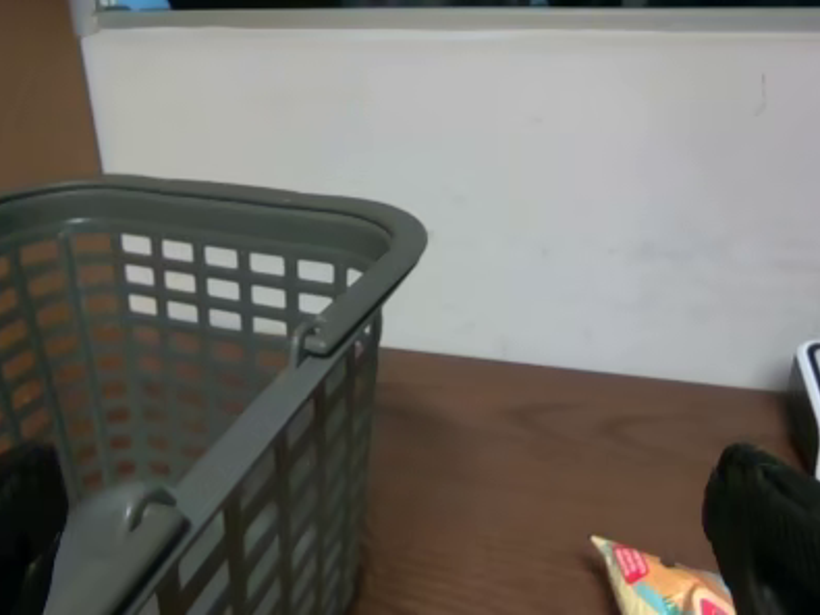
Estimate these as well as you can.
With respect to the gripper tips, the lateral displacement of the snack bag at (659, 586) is 16.7 cm right.
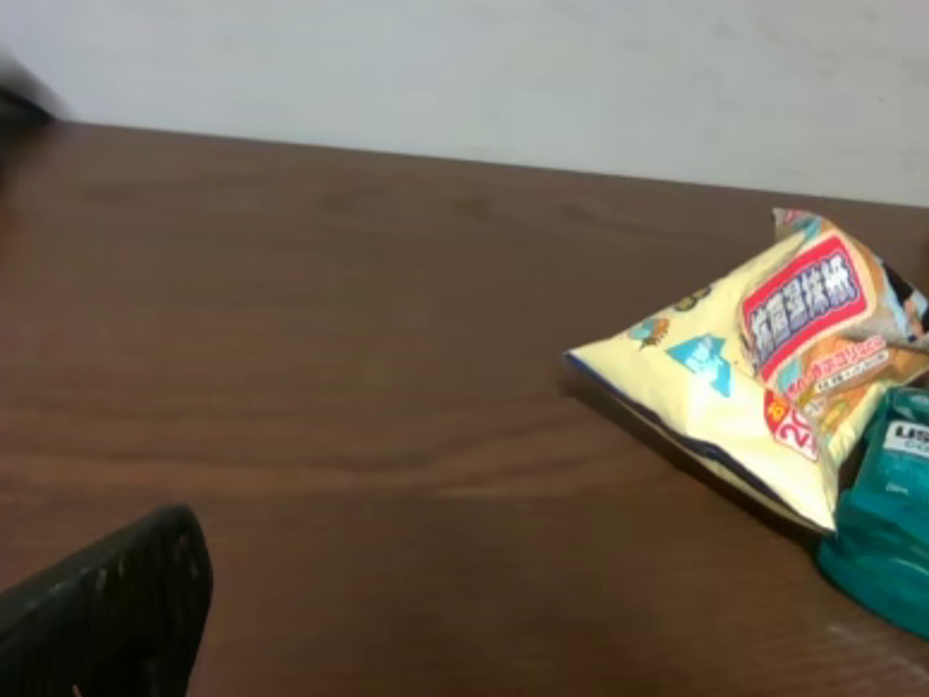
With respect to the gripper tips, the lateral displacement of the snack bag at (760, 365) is 7.9 cm right.
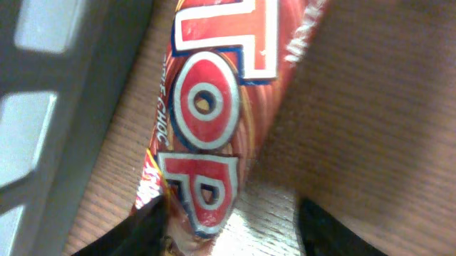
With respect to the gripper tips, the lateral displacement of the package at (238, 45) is 0.3 cm right.
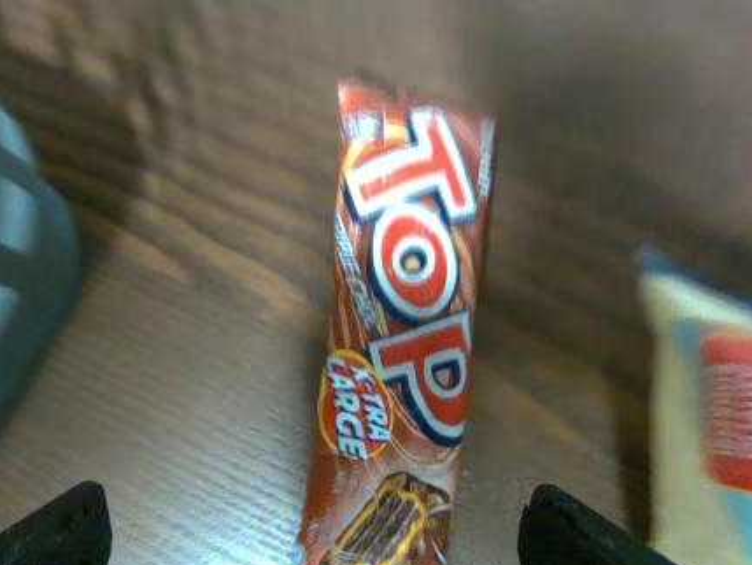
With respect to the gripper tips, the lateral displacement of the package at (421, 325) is 3.2 cm right.
